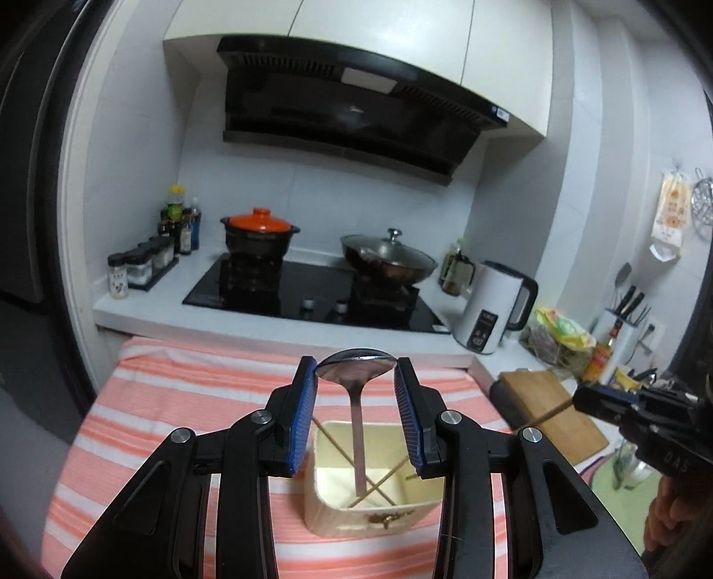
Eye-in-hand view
the spot at <485, 116> range from camera = 0.65 metres
the spot at <199, 314> distance from viewpoint = 0.58 metres
the spot at <391, 345> depth value = 0.66 metres
